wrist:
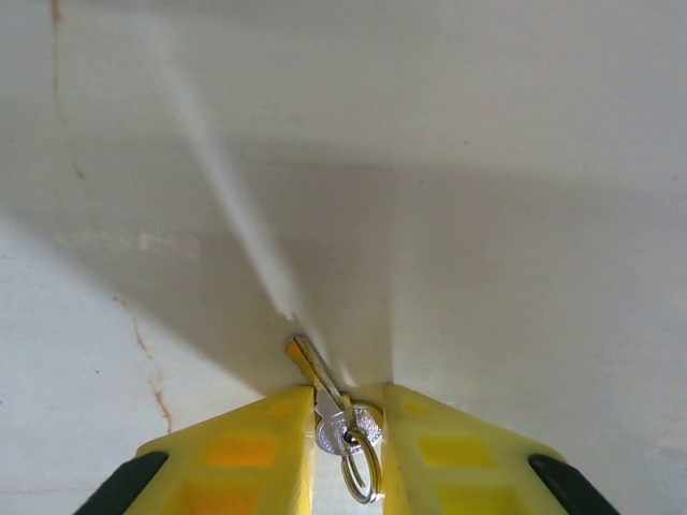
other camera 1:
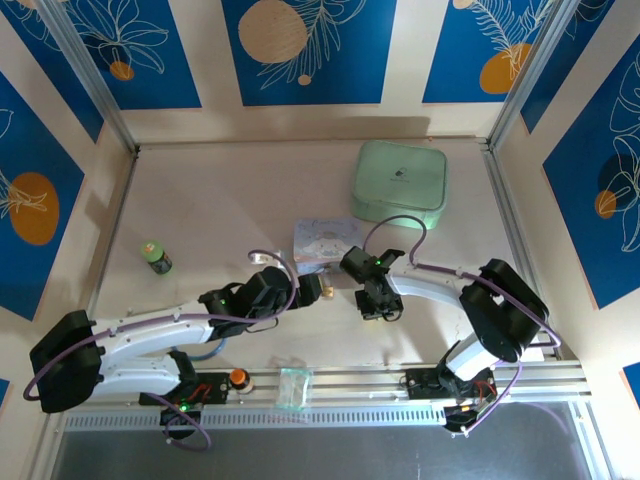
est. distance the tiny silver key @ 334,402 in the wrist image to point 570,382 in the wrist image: 5.2 cm
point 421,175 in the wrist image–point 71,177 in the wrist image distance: 5.8 cm
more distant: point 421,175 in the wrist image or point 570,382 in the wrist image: Point 570,382 in the wrist image
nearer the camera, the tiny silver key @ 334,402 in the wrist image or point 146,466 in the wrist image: Point 146,466 in the wrist image
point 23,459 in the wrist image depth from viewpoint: 9.8 cm
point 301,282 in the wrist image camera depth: 7.9 cm
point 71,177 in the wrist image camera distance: 6.9 cm
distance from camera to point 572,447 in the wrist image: 10.2 cm
